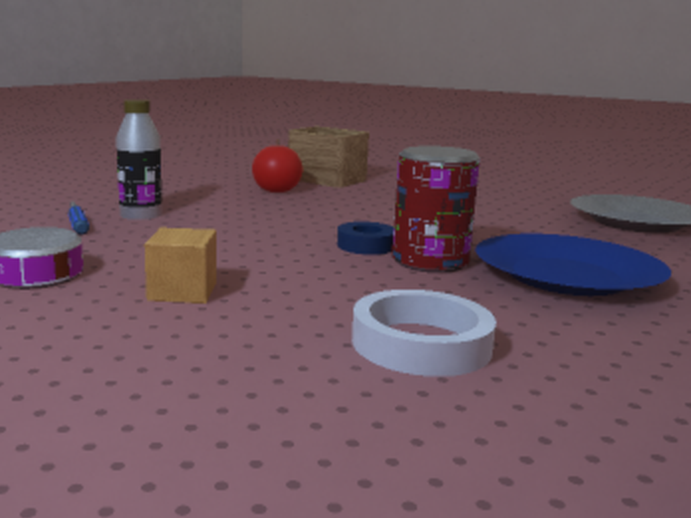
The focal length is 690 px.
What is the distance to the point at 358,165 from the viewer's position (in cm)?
104.7

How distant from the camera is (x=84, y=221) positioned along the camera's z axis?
0.726 metres

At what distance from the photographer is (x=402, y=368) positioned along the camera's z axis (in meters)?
0.465

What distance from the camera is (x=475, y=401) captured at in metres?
0.436

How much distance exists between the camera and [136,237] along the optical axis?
0.733m

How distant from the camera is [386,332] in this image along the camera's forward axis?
0.467 meters

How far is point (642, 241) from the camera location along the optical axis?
810 millimetres

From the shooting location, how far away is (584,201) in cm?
92.4

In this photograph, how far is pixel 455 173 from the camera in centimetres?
63.6
